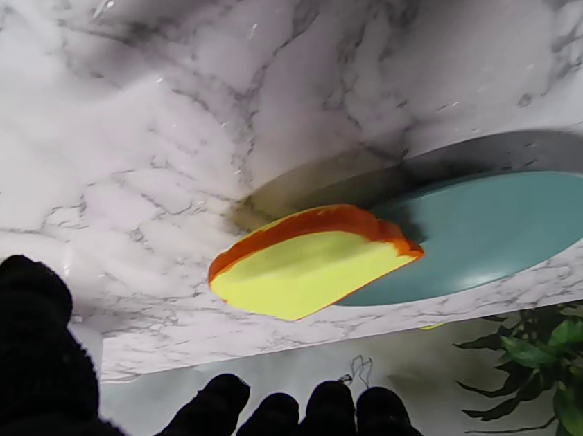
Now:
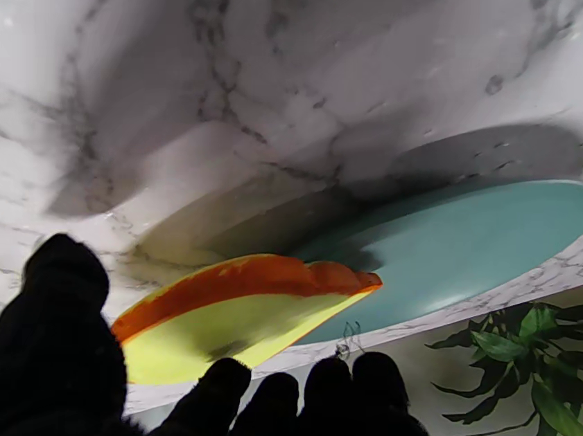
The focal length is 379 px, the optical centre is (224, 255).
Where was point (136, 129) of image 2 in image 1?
[282, 111]
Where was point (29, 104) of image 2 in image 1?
[229, 90]
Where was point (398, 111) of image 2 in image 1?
[455, 113]
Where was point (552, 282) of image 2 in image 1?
[581, 285]
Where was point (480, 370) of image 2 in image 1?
[504, 373]
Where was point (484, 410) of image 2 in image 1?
[505, 409]
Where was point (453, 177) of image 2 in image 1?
[490, 168]
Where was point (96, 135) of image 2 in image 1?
[257, 113]
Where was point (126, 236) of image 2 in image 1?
[245, 187]
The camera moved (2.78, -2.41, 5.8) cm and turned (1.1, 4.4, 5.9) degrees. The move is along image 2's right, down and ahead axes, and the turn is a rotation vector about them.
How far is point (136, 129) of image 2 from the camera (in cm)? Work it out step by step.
Match in image 1: (282, 111)
Lens distortion: small
With the camera's turn undone = (282, 111) rotated by (-1.1, -4.4, -5.9) degrees = (238, 117)
Parallax in x = 238 - 136 = 102 px
Pixels from centre = 238 - 224 = 14 px
Depth = (focal length * move right - pixels from centre * move ahead) / parallax = (379 * 2.78 - 14 * 5.8) / 102 = (1053.62 - 81.2) / 102 = 972.42 / 102 = 9.5 cm
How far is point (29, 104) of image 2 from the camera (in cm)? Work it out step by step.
Match in image 1: (229, 90)
Lens distortion: small
With the camera's turn undone = (229, 90) rotated by (-1.1, -4.4, -5.9) degrees = (183, 100)
Parallax in x = 183 - 29 = 154 px
Pixels from centre = 183 - 224 = -41 px
Depth = (focal length * move right - pixels from centre * move ahead) / parallax = (379 * 2.78 - (-41) * 5.8) / 154 = (1053.62 - (-237.8)) / 154 = 1291.42 / 154 = 8.4 cm
